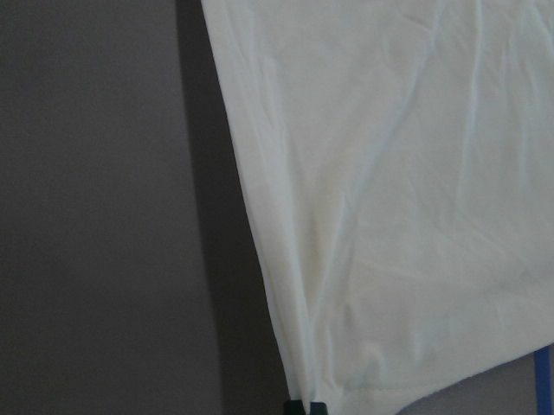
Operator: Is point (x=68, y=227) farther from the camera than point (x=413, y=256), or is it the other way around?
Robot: Point (x=413, y=256)
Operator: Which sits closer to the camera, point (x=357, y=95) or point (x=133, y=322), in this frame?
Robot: Point (x=133, y=322)
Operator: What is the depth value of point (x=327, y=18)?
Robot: 20.3 centimetres
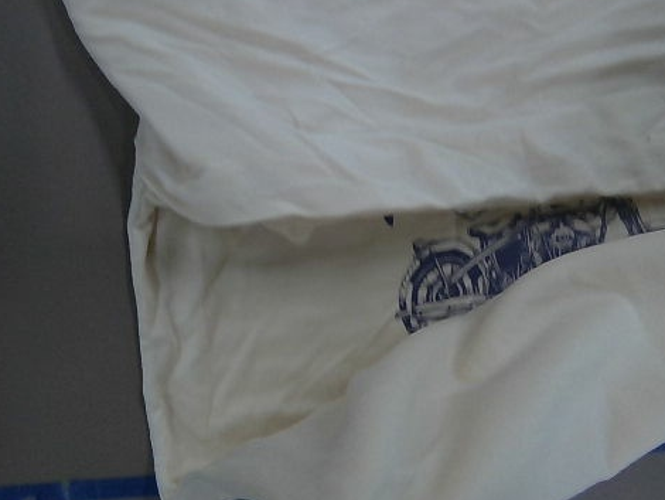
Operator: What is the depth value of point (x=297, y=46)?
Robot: 30.8 centimetres
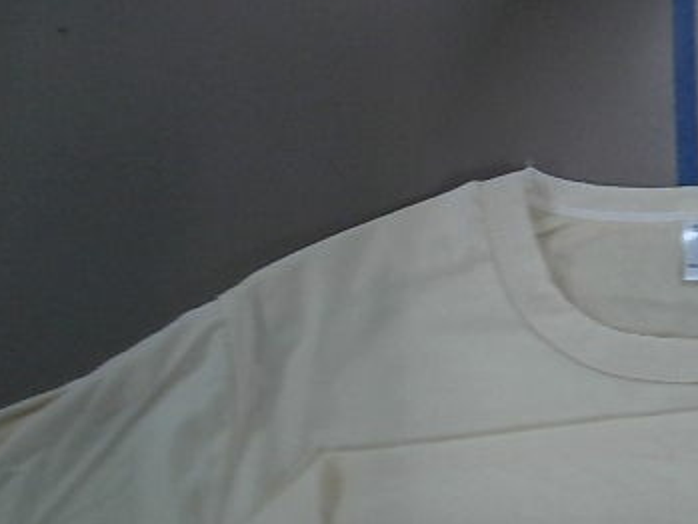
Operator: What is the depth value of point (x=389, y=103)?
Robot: 40.2 centimetres
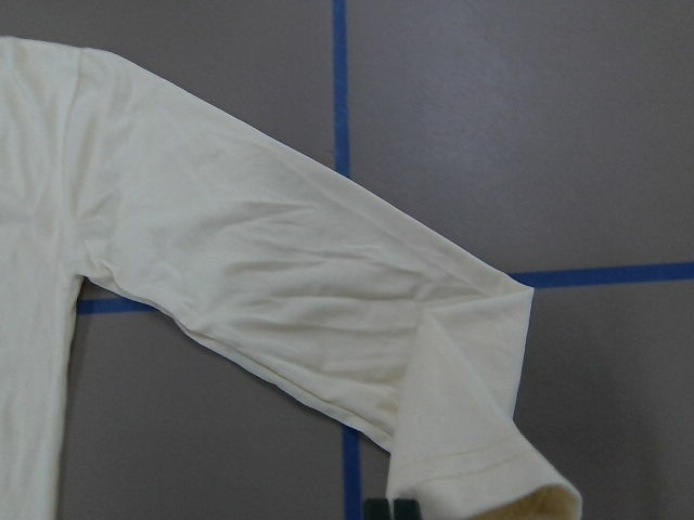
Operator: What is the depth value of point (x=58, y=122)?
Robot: 37.8 centimetres
